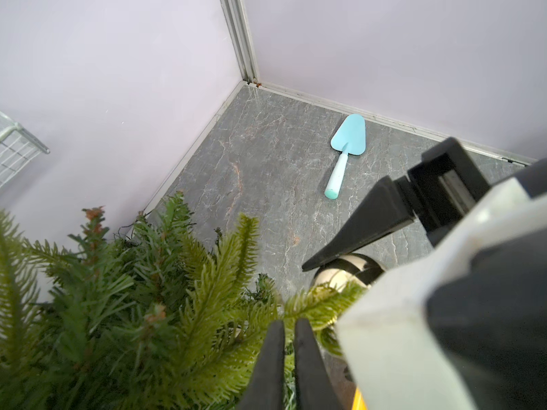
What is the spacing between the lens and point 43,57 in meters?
0.309

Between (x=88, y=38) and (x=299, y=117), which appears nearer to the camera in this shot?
(x=88, y=38)

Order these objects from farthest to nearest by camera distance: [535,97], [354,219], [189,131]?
[189,131], [535,97], [354,219]

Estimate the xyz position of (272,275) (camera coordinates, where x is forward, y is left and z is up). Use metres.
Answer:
(0.414, 0.000, -0.117)

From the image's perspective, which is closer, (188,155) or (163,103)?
(163,103)

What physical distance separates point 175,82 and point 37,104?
0.736ft

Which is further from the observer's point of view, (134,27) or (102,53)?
(134,27)

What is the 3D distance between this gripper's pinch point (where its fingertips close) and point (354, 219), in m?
0.057

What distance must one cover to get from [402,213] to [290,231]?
35.1 cm

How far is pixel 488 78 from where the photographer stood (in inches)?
14.86

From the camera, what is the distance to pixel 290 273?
409 mm

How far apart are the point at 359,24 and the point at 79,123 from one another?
19.70 inches

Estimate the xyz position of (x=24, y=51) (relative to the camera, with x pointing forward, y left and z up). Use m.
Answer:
(0.294, 0.302, 0.176)

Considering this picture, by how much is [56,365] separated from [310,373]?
0.125 m

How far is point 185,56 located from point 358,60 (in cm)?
35.5

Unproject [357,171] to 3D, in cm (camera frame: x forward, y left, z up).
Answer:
(47.2, -17.7, 6.6)

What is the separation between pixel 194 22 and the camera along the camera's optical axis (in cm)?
46.8

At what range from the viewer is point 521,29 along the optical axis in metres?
0.316

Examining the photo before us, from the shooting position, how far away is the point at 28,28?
0.955 ft

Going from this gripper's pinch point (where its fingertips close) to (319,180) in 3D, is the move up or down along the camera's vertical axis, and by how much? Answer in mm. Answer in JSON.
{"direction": "up", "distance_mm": 98}

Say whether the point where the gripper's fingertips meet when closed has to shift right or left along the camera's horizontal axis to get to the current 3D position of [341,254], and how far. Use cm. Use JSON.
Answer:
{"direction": "right", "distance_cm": 3.1}

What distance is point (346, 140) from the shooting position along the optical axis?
1.617ft

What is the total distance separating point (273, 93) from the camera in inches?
23.71

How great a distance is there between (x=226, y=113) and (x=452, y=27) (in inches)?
18.75

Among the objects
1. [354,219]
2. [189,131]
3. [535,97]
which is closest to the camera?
[354,219]

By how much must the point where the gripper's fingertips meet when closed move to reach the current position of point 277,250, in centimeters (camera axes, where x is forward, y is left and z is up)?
(33.4, -0.3, -3.0)

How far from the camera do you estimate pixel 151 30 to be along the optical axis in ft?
1.333
